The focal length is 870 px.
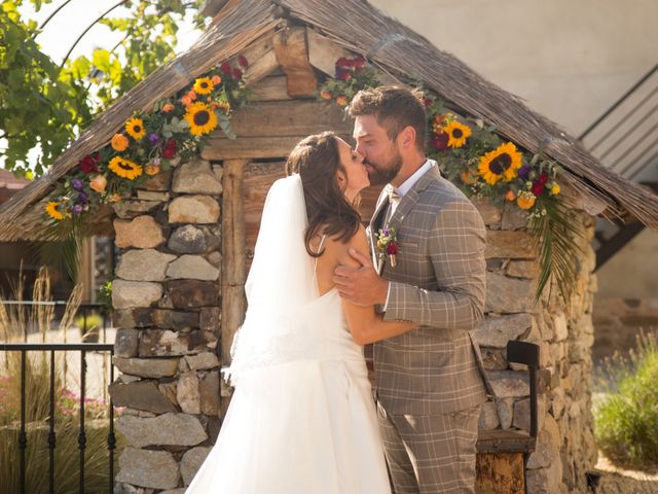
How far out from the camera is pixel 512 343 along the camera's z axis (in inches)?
189

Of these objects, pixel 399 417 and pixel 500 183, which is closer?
pixel 399 417

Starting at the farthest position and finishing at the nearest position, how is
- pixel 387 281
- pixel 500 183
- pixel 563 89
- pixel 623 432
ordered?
1. pixel 563 89
2. pixel 623 432
3. pixel 500 183
4. pixel 387 281

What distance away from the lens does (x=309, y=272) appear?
129 inches

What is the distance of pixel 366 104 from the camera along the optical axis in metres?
3.46

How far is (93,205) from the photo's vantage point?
5.15m

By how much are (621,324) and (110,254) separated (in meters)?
8.93

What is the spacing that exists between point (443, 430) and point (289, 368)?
0.61 m

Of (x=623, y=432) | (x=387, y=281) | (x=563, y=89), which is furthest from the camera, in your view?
(x=563, y=89)

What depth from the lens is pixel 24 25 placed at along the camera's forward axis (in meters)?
6.31

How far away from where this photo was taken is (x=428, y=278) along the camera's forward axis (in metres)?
3.35

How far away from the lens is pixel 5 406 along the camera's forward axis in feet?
19.7

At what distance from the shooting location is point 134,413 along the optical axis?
5270 millimetres

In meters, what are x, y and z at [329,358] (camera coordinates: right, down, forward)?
(0.00, 0.42, 3.29)

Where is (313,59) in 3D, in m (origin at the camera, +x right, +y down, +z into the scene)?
(-0.09, -1.08, 5.04)

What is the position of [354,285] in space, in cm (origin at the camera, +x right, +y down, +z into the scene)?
(9, 14, 313)

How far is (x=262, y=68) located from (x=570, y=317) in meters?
2.77

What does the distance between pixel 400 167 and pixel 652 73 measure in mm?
8191

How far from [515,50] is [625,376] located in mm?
5380

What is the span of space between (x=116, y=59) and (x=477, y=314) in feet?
17.4

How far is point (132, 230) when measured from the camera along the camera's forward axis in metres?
5.29

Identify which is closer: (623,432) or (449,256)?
(449,256)

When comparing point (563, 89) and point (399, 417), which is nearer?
point (399, 417)
